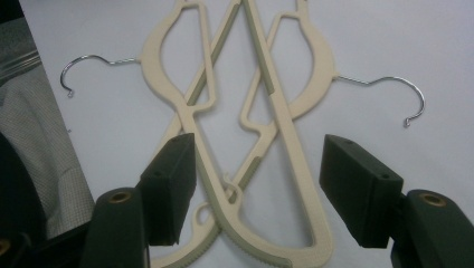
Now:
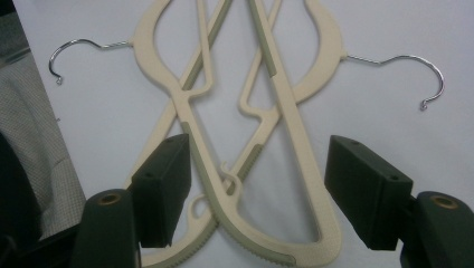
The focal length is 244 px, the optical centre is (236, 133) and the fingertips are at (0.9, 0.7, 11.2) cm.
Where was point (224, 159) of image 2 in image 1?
[226, 170]
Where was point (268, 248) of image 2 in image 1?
[267, 252]
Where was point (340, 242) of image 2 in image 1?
[332, 247]
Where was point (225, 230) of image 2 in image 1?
[227, 236]
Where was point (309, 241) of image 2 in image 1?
[304, 246]
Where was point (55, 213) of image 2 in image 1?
[61, 221]
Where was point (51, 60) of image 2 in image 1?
[63, 74]
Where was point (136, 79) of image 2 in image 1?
[144, 94]
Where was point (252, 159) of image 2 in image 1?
[251, 170]
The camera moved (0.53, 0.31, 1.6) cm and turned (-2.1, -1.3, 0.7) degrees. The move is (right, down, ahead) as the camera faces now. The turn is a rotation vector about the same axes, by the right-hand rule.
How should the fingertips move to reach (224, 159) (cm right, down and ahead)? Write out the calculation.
Same point in image 1: (226, 170)
Lens distortion: small
With the camera's turn undone = (226, 170) rotated by (2.1, 1.3, -0.7) degrees = (232, 161)
Parallax in x = 232 − 224 = 8 px, too small to triangulate
Estimated depth ≈ 17.6 cm
Right of the camera = (x − centre x) × depth ÷ focal length = (224 − 236) × 17.6 ÷ 244 = -0.9 cm
Down from the camera = (y − centre y) × depth ÷ focal length = (159 − 133) × 17.6 ÷ 244 = 1.9 cm
From the fingertips = (right, down, depth) − fingertips = (-0.9, 1.9, 17.6) − (0.9, 0.7, 11.2) = (-1.8, 1.2, 6.4) cm
Between the fingers? no
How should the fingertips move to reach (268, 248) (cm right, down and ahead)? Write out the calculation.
Same point in image 1: (267, 252)
Lens distortion: small
With the camera's turn undone = (267, 252) rotated by (2.1, 1.3, -0.7) degrees = (273, 241)
Parallax in y = 241 − 248 = -7 px, too small to triangulate
Estimated depth ≈ 13.8 cm
Right of the camera = (x − centre x) × depth ÷ focal length = (268 − 236) × 13.8 ÷ 244 = 1.8 cm
Down from the camera = (y − centre y) × depth ÷ focal length = (248 − 133) × 13.8 ÷ 244 = 6.5 cm
From the fingertips = (right, down, depth) − fingertips = (1.8, 6.5, 13.8) − (0.9, 0.7, 11.2) = (0.9, 5.8, 2.6) cm
Between the fingers? no
